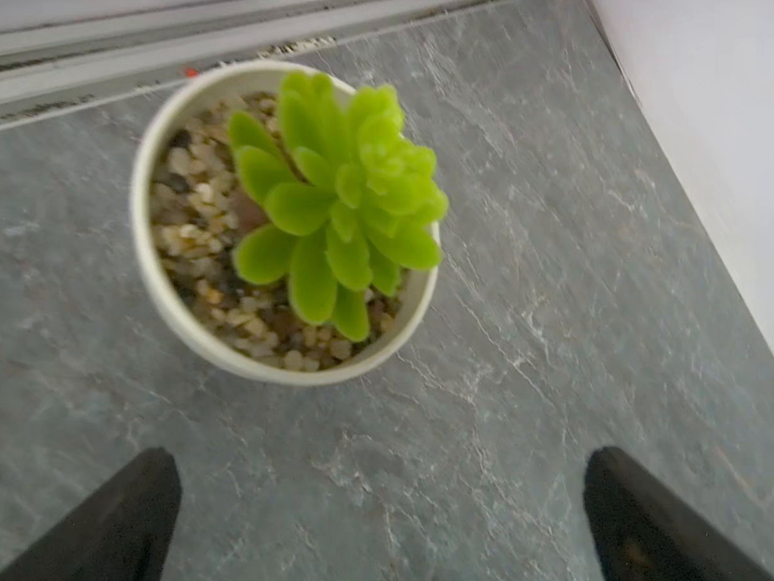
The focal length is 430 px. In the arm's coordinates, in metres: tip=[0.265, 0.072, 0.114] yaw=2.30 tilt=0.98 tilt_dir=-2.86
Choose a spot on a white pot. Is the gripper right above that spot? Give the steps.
White pot: pixel (140, 222)
Where the gripper would land: (239, 442)
Offset right in the image ≈ -0.054 m
Offset up in the image ≈ 0.049 m
Image right, in the arm's axes = (cos(yaw), sin(yaw)) = (cos(2.30), sin(2.30)) = (-0.666, 0.746)
Image up, in the arm's axes = (-sin(yaw), cos(yaw)) = (-0.746, -0.666)
Move = offset right × image right + offset up × image up = -0.054 × (-0.666, 0.746) + 0.049 × (-0.746, -0.666) = (-0.001, -0.073) m
Target = tip + move = (0.265, 0.072) + (-0.001, -0.073) = (0.264, -0.001) m
Distance to move = √((-0.001)² + (-0.073)²) = 0.073 m
Lined up (within 0.02 m)? 0.073 ≥ 0.02, so no
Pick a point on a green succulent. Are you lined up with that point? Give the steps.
Green succulent: pixel (339, 194)
Where the gripper would land: (239, 442)
Offset right in the image ≈ -0.017 m (measured in the arm's xy plane; from this camera angle, the point appears right of the landing spot)
Offset up in the image ≈ 0.054 m
Image right, in the arm's axes = (cos(yaw), sin(yaw)) = (cos(2.30), sin(2.30)) = (-0.666, 0.746)
Image up, in the arm's axes = (-sin(yaw), cos(yaw)) = (-0.746, -0.666)
Move = offset right × image right + offset up × image up = -0.017 × (-0.666, 0.746) + 0.054 × (-0.746, -0.666) = (-0.029, -0.049) m
Target = tip + move = (0.265, 0.072) + (-0.029, -0.049) = (0.236, 0.023) m
Distance to move = √((-0.029)² + (-0.049)²) = 0.057 m
Lined up (within 0.02 m)? 0.057 ≥ 0.02, so no
